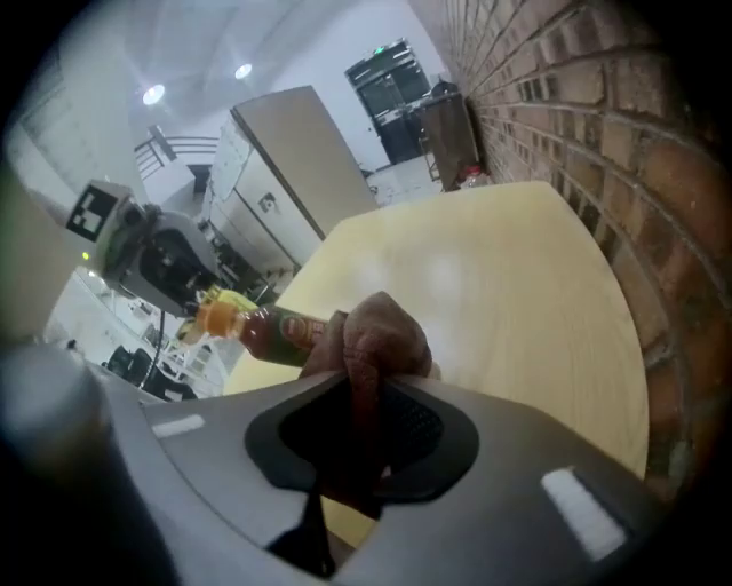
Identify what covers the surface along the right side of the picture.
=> It is a wall of reddish-brown bricks.
Based on this photo, what's the distance between point x=287, y=274 and the bottle at x=279, y=331, in metres? Round it.
=> 2.75 meters
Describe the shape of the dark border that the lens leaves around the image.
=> Rounded, with black corners
Give me the direct distance from point x=455, y=134 to the point at x=374, y=334. Use metres. Round it.
=> 1.89 meters
Please tell me the depth of point x=287, y=274 as seen from the camera. Use metres. Round it.
=> 2.62 meters
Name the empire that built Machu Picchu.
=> The Inca Empire
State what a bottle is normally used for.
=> Holding and pouring liquids
What depth would a depth sensor at the camera report for the point at x=374, y=334, in metres? Round it.
=> 0.10 meters
